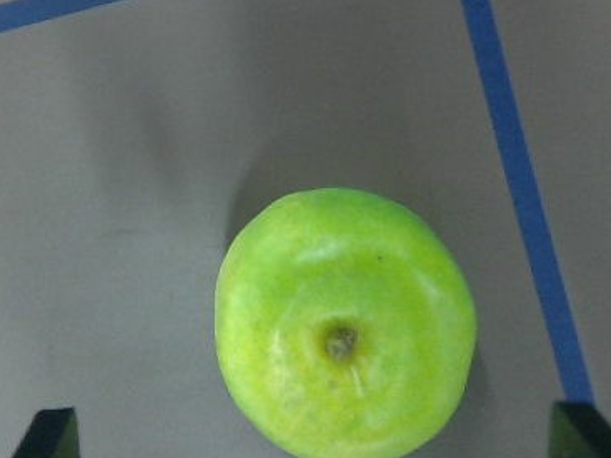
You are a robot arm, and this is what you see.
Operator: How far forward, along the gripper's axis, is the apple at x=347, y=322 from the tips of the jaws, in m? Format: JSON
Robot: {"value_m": 0.058}
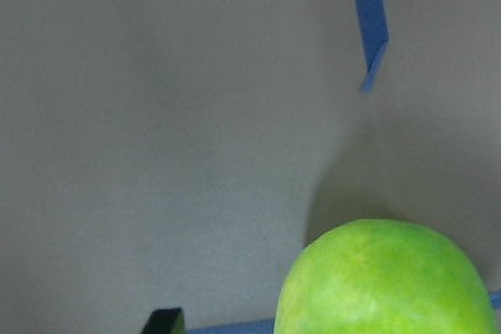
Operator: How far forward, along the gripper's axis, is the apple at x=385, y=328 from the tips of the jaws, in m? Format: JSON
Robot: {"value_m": 0.018}
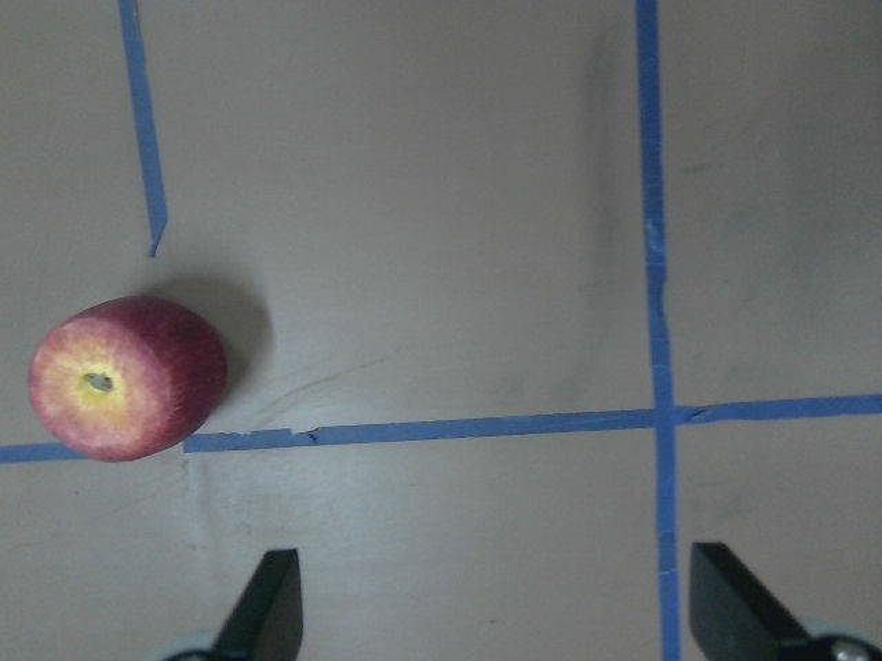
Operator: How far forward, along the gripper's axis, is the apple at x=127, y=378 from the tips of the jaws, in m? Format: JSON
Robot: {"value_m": 0.115}
